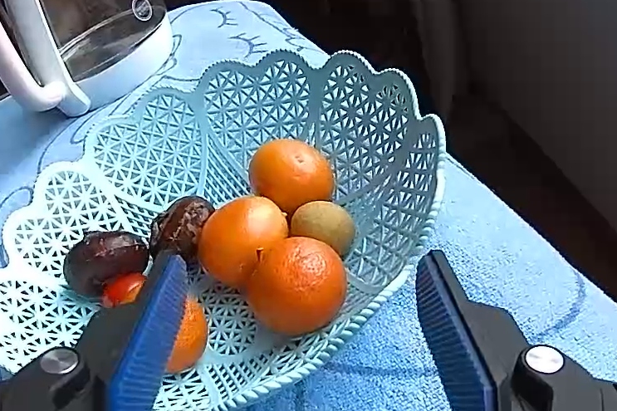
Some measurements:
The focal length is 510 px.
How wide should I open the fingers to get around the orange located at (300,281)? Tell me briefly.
0.033 m
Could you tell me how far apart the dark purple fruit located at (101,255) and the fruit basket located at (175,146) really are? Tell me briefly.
Best guess: 0.097 m.
